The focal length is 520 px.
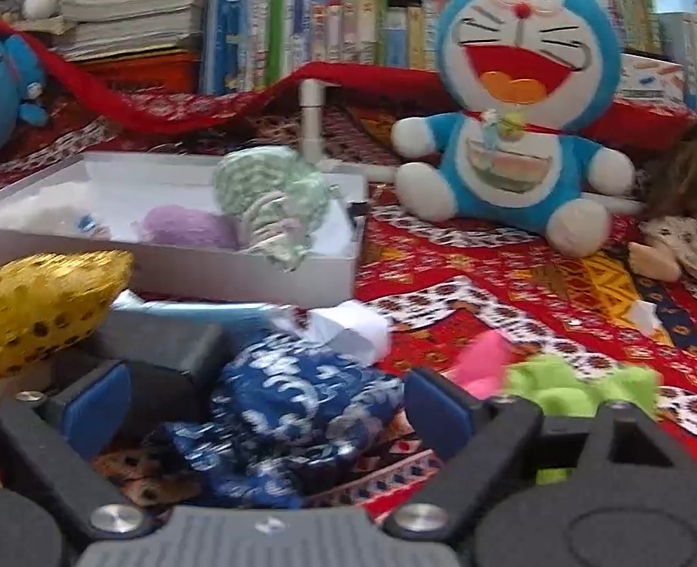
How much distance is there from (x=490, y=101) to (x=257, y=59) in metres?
0.299

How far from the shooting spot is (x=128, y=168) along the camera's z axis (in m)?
0.490

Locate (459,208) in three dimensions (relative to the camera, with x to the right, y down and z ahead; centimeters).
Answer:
(10.2, -6.7, 46.5)

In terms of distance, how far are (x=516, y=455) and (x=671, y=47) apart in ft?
2.189

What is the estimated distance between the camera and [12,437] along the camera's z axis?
6.8 centimetres

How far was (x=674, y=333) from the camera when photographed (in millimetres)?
297

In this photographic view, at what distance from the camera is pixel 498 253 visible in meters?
0.402

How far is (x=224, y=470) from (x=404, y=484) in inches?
2.80

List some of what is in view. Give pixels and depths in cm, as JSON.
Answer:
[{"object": "Doraemon plush", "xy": [516, 106], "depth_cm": 40.0}, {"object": "gold sequin pouch", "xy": [33, 312], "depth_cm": 15.6}, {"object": "green-white striped pouch", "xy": [278, 204], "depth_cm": 31.2}, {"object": "blue patterned cloth pouch", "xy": [292, 414], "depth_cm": 16.1}]

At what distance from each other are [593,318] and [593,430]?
0.260 m

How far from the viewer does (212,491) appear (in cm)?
13.9

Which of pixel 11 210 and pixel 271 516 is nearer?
pixel 271 516

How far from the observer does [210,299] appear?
0.300 m

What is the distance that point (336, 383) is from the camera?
0.567 feet

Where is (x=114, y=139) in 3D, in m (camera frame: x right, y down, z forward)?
(-0.291, -0.180, 0.590)

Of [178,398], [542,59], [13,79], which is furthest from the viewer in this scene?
[13,79]

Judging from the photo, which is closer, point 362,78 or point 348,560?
point 348,560

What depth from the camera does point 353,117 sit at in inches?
22.76
